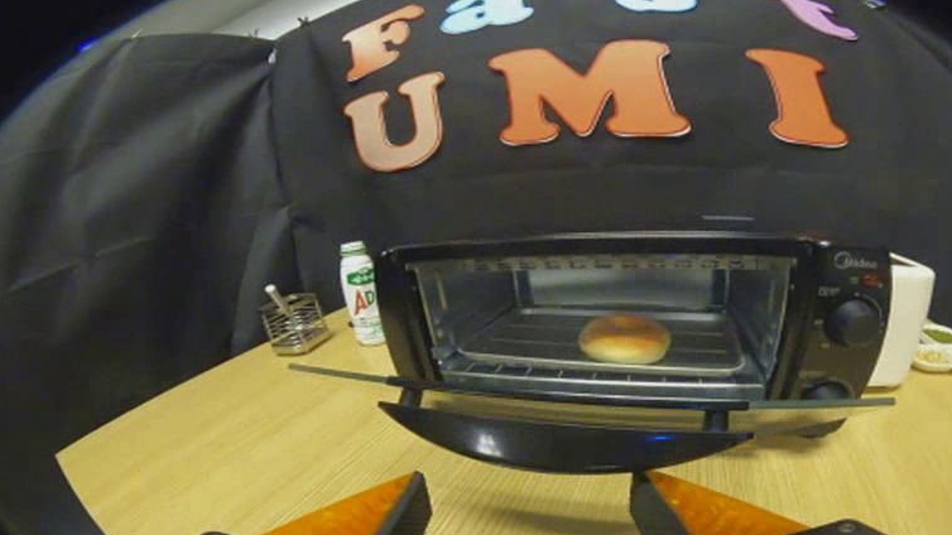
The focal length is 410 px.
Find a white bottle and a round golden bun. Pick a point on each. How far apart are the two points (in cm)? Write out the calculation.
White bottle: at (354, 252), depth ≈ 58.3 cm
Round golden bun: at (623, 337), depth ≈ 32.8 cm
Difference in the image plane ≈ 37.4 cm
Depth difference = 58.3 - 32.8 = 25.5 cm
Straight-line distance = √(difference in the image plane² + depth difference²) = √(37.4² + 25.5²) = 45.3 cm
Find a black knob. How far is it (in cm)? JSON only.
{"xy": [852, 324], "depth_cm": 18.5}
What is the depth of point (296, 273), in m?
1.09
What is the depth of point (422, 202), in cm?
88.9
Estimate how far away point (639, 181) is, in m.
0.70
